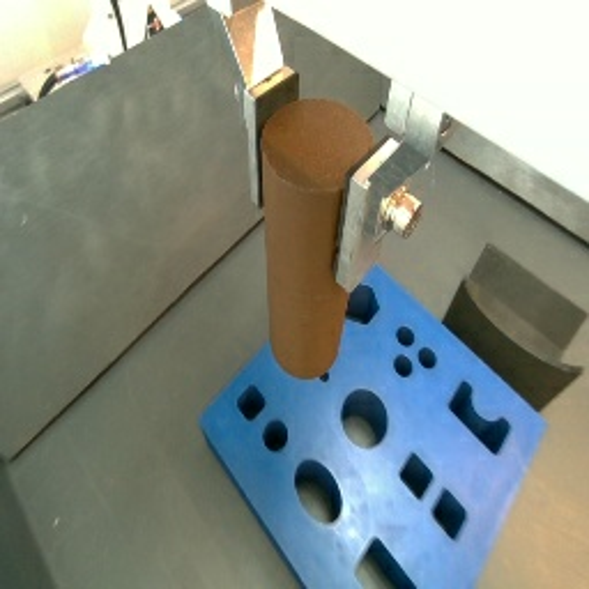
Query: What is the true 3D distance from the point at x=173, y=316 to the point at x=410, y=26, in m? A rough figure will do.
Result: 0.40 m
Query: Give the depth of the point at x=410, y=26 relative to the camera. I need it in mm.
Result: 74 mm
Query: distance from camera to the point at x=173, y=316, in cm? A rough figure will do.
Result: 44 cm
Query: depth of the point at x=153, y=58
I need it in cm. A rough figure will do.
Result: 38 cm
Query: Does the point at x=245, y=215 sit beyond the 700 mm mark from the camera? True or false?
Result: False
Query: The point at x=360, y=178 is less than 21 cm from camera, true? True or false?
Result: True
